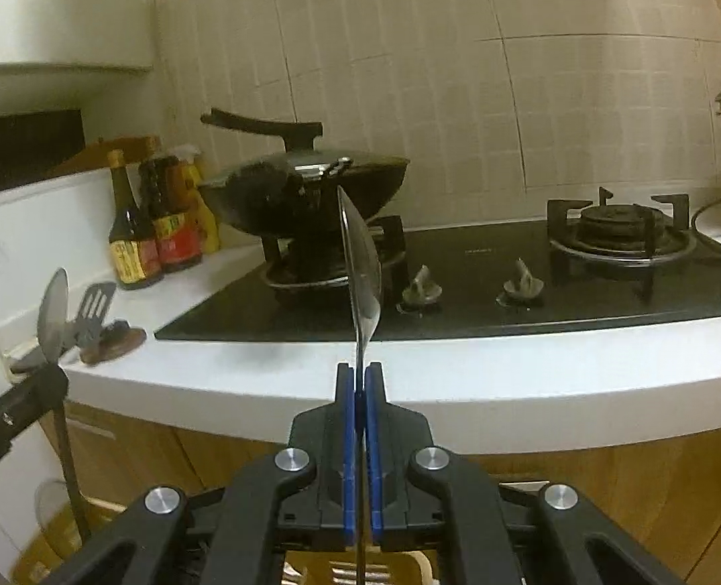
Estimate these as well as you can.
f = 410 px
Q1. How much is the distance from point (447, 204) to point (545, 58) in cm? Answer in a sentence.
A1. distance from point (447, 204) to point (545, 58) is roughly 36.1cm

Q2. Guess how far point (473, 410) is from the lens. I need it in cm. Answer in a sentence.
A2. Judging by eye, point (473, 410) is 26.0cm from the camera.

Q3. Quick check: how far is point (426, 191) from point (473, 410) in cm? Answer in a sentence.
A3. Point (473, 410) lies at a distance from point (426, 191) of about 61.4cm.

Q4. ok so point (603, 316) and point (447, 204), which one is further away from the camera in this shot
Answer in a sentence.
A4. Of the two, point (603, 316) and point (447, 204), the farther is point (447, 204).

Q5. What is the depth value of point (426, 191) in cm? Answer in a sentence.
A5. Point (426, 191) appears at a camera distance of 80.4cm.

Q6. What's the range from the camera to point (651, 168) in cm? Answer in a sentence.
A6. Seen from the camera, point (651, 168) lies at a depth of 64.7cm.

Q7. Give the 3D distance separating point (651, 168) and point (616, 71). I need it in cm. Answer in a sentence.
A7. The estimated distance from point (616, 71) to point (651, 168) is 20.5cm.

